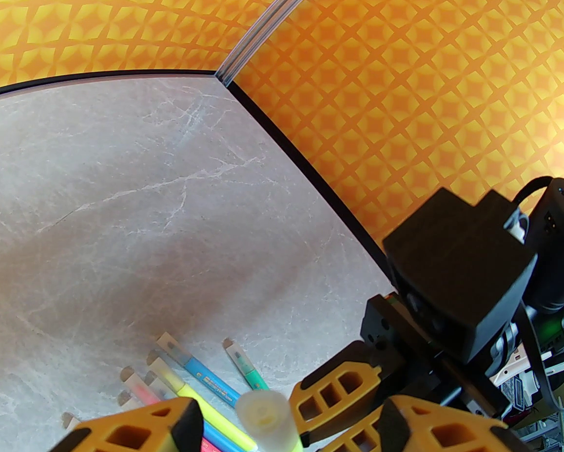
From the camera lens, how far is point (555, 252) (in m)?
0.128

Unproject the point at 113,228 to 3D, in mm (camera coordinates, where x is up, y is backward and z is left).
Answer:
(0, -322, 183)

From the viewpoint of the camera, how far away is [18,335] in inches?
7.54

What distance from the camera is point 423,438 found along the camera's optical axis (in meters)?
0.059

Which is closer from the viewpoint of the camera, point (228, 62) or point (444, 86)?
point (444, 86)

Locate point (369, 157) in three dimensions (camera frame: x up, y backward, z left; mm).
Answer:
(150, -685, -189)

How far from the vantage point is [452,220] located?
3.74 inches

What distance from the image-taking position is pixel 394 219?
706 millimetres

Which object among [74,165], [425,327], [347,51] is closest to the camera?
[425,327]

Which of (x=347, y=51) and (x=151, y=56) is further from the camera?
(x=347, y=51)

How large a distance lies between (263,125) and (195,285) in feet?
1.534

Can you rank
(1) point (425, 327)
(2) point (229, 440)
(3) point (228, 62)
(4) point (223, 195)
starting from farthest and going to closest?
(3) point (228, 62)
(4) point (223, 195)
(2) point (229, 440)
(1) point (425, 327)

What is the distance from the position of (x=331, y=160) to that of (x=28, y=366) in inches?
26.92

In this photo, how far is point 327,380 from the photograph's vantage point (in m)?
0.147

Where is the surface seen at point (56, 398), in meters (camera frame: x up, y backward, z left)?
(-0.136, -0.187, 0.186)

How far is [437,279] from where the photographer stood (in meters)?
0.087

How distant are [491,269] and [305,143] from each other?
69.3 cm

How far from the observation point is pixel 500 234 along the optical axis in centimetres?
8.3

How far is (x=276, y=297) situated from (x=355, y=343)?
0.272 metres

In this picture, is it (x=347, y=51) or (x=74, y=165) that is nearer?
(x=74, y=165)

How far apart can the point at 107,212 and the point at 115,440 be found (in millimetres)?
318

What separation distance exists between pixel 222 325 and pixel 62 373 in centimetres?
18.7

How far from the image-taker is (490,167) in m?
0.563
